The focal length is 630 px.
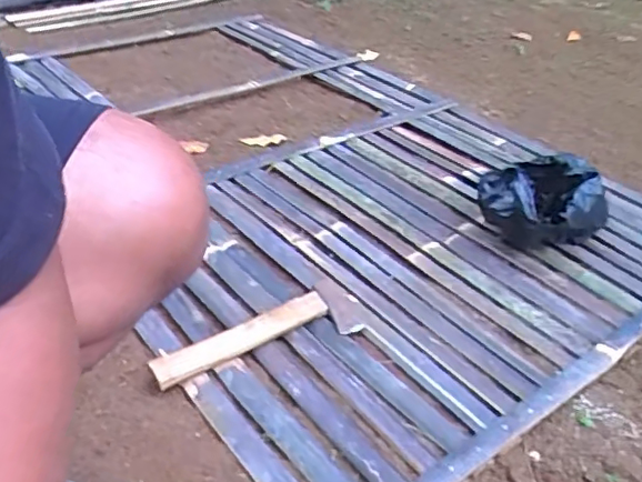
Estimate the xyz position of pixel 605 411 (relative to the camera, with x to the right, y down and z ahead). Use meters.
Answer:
(0.332, 0.199, 0.730)

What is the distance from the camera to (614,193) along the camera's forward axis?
1.14 meters

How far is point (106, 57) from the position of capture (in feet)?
5.45

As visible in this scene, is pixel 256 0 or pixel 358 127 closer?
pixel 358 127

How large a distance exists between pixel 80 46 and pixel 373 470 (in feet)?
4.71

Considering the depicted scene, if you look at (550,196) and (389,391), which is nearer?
(389,391)

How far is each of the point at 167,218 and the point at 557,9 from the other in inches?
87.21

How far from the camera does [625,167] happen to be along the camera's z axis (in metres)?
1.24

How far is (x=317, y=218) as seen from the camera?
3.370 feet

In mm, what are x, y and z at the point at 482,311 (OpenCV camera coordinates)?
(224, 98, 868)

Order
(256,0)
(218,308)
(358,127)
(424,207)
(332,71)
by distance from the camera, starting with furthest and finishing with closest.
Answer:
(256,0) → (332,71) → (358,127) → (424,207) → (218,308)

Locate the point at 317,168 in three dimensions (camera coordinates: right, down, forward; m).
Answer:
(-0.007, -0.134, 1.157)

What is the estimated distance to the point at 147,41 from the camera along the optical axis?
1.75 meters

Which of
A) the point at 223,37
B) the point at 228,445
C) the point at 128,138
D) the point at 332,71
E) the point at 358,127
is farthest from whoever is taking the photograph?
the point at 223,37

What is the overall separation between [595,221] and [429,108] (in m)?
0.54

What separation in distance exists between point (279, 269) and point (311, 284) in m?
0.07

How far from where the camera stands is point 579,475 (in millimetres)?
659

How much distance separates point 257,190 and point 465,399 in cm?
55.4

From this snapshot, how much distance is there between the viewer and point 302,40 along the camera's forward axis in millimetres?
1761

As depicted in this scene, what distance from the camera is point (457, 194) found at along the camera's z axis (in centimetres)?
109.9

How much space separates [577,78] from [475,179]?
26.12 inches

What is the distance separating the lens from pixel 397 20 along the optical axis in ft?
6.45

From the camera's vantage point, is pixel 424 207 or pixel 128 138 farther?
pixel 424 207
